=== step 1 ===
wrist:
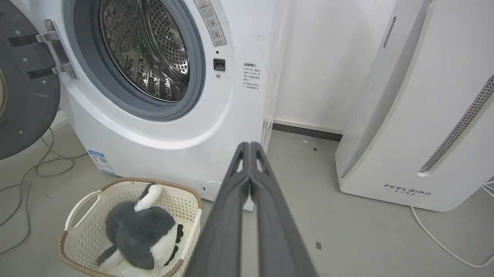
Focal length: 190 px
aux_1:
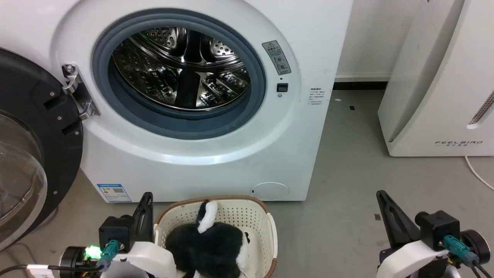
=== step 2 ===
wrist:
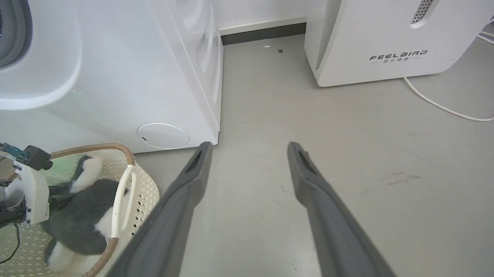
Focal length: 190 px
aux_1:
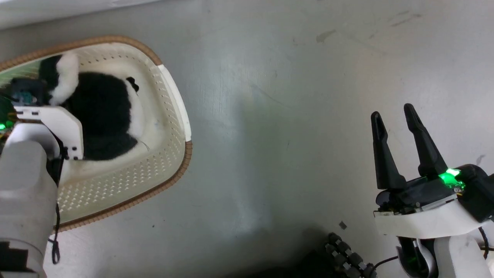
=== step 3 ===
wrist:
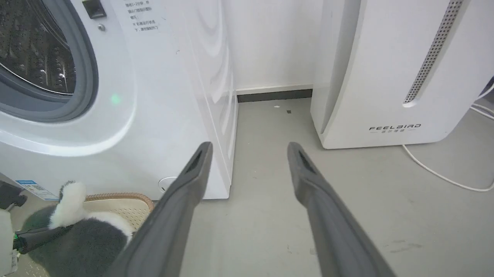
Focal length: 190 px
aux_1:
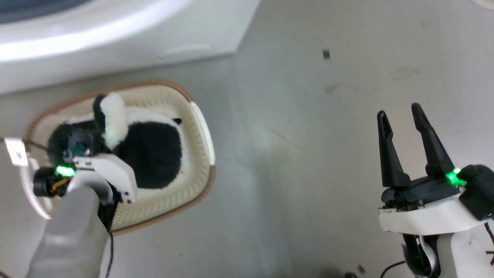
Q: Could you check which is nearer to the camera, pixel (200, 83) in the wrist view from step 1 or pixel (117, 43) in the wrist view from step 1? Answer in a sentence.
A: Of pixel (200, 83) in the wrist view from step 1 and pixel (117, 43) in the wrist view from step 1, the camera is closer to pixel (200, 83) in the wrist view from step 1.
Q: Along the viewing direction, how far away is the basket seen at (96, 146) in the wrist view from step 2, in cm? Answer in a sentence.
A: The depth of the basket seen at (96, 146) in the wrist view from step 2 is 36.3 centimetres.
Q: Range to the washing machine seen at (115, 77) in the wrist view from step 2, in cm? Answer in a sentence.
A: The range from the camera to the washing machine seen at (115, 77) in the wrist view from step 2 is 29.2 centimetres.
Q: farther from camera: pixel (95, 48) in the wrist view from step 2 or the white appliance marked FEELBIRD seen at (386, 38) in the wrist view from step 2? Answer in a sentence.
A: Measured from the camera, the farther of pixel (95, 48) in the wrist view from step 2 and the white appliance marked FEELBIRD seen at (386, 38) in the wrist view from step 2 is the white appliance marked FEELBIRD seen at (386, 38) in the wrist view from step 2.
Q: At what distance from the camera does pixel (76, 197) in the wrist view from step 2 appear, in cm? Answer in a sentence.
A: Pixel (76, 197) in the wrist view from step 2 sits 35.2 centimetres from the camera.
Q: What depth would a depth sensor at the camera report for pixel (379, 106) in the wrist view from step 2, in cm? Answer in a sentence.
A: Relative to the camera, pixel (379, 106) in the wrist view from step 2 sits at a depth of 51.7 centimetres.
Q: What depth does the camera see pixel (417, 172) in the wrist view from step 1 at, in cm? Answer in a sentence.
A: The picture puts pixel (417, 172) in the wrist view from step 1 at a depth of 55.4 centimetres.
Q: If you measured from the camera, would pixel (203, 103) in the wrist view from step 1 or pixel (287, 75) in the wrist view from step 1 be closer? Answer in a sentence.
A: Of pixel (203, 103) in the wrist view from step 1 and pixel (287, 75) in the wrist view from step 1, the shallower in depth is pixel (203, 103) in the wrist view from step 1.
